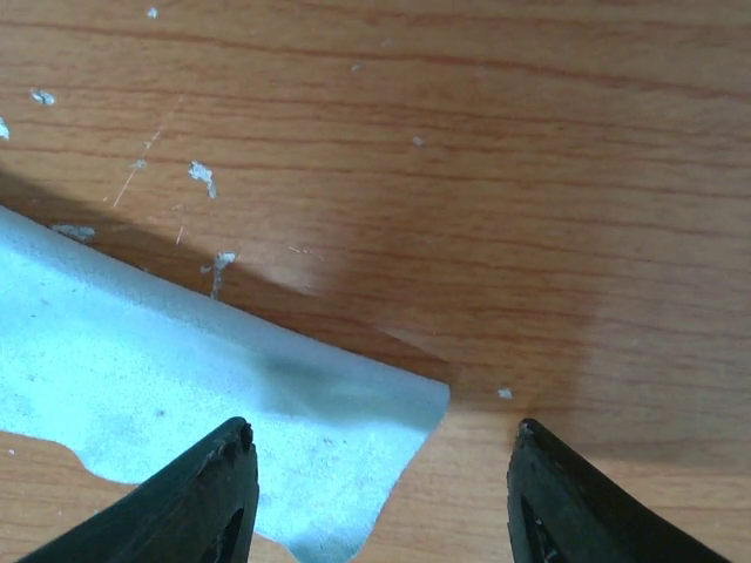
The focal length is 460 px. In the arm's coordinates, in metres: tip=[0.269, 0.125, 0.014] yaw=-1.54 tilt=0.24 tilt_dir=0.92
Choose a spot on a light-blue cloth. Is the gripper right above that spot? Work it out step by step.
Light-blue cloth: pixel (123, 364)
Going straight down, the gripper lands at: (385, 424)
Offset right in the picture ≈ -0.064 m
Offset up in the picture ≈ 0.008 m
Picture right, in the arm's axes = (cos(yaw), sin(yaw)) = (cos(-1.54), sin(-1.54)) = (0.031, -1.000)
Picture up, in the arm's axes = (-sin(yaw), cos(yaw)) = (1.000, 0.031)
Move = offset right * picture right + offset up * picture up = -0.064 * (0.031, -1.000) + 0.008 * (1.000, 0.031) = (0.006, 0.064) m
New position = tip + move = (0.269, 0.125) + (0.006, 0.064) = (0.275, 0.189) m
Length of the move = sqrt(0.006^2 + 0.064^2) = 0.064 m
Lined up (within 0.02 m)? 0.064 >= 0.02, so no
